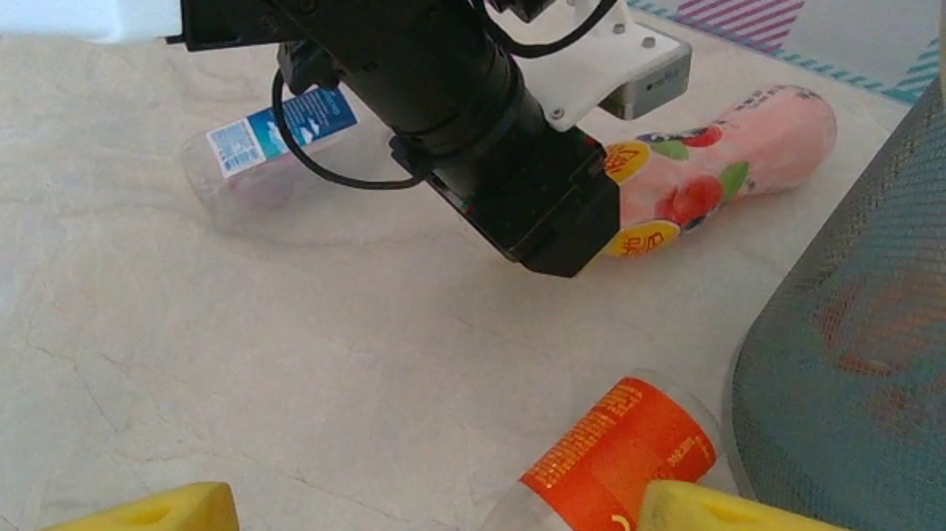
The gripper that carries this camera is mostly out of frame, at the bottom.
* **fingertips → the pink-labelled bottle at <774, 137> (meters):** 0.362
